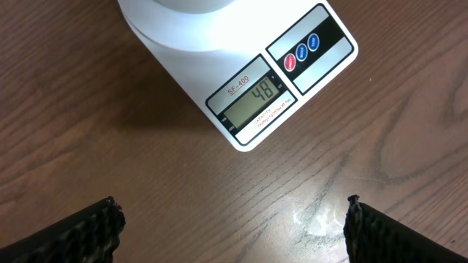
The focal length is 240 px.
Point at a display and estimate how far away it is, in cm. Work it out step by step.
Location: (264, 91)
Endpoints: (230, 120), (273, 83)
Span in pixels = √((273 − 230)² + (120 − 83)²) = 57 px
Real span ≈ 5.1 cm
Distance from the camera = focal length × real span ÷ span in pixels = 240 × 5.1 ÷ 57 = 21.5 cm
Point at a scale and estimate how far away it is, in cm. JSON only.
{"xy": [252, 53], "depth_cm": 21.3}
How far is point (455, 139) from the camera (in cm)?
24.1
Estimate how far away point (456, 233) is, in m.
0.242
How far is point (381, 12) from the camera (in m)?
0.239
